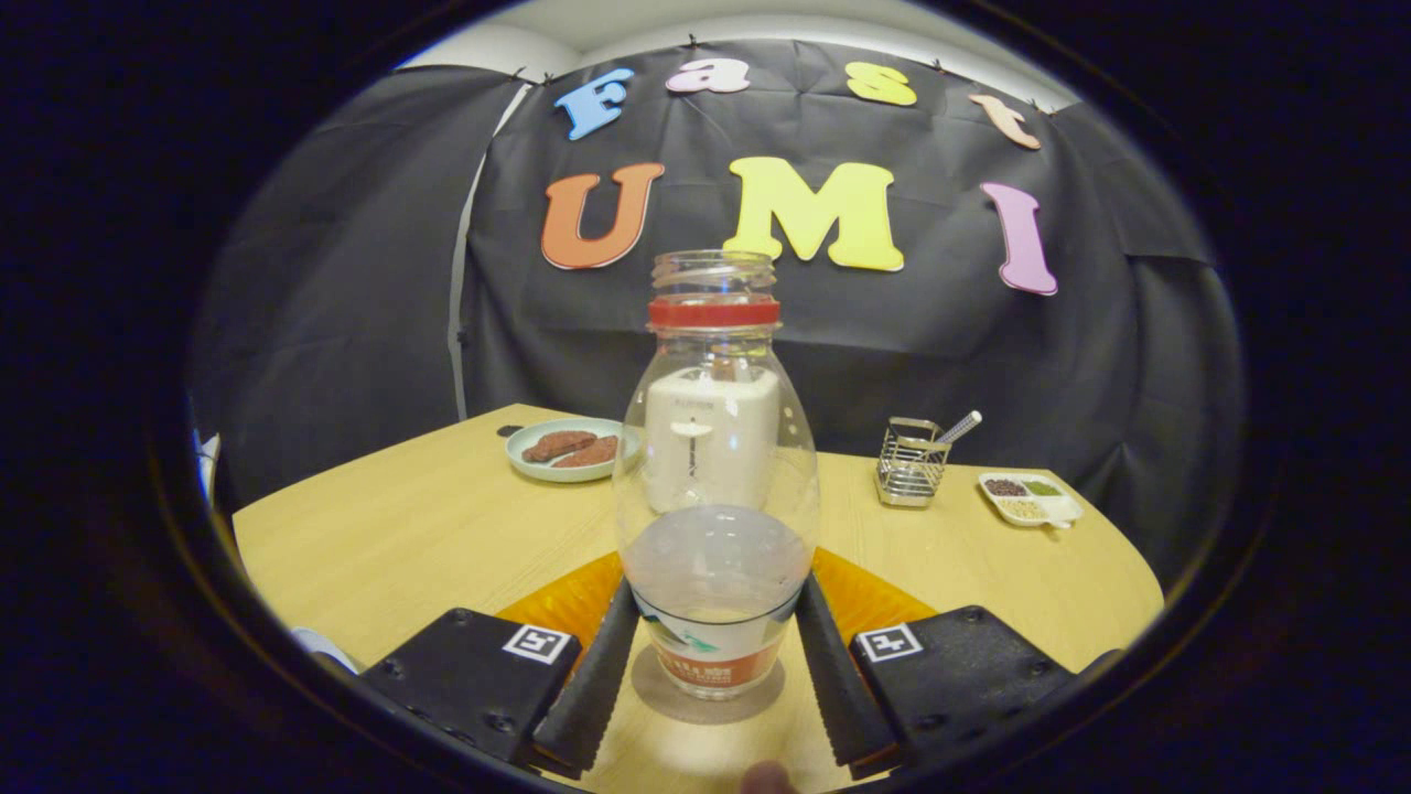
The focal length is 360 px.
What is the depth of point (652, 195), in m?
0.66
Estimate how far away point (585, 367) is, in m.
0.75
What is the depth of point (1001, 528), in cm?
31.4
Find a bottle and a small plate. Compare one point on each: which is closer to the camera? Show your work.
Bottle: at (718, 486), depth ≈ 8.9 cm
Small plate: at (600, 426), depth ≈ 58.4 cm
Depths: 8.9 < 58.4
Answer: bottle
